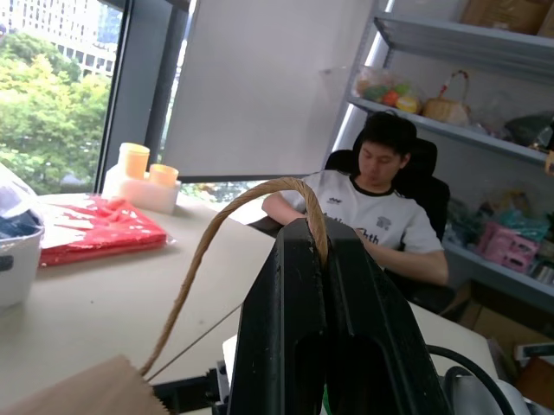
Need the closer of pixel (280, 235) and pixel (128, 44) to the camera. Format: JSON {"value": "pixel (280, 235)"}
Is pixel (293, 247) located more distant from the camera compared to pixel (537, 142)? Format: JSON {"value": false}
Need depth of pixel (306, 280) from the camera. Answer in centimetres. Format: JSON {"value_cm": 6.5}
